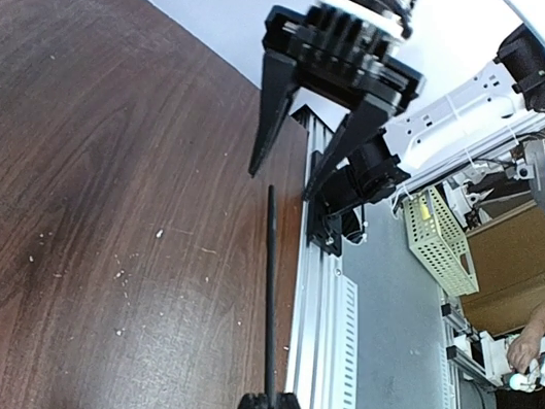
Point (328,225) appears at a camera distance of 52 cm.
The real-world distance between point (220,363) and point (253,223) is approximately 18 cm.
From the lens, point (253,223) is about 42 cm away.
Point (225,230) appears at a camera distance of 38 cm.
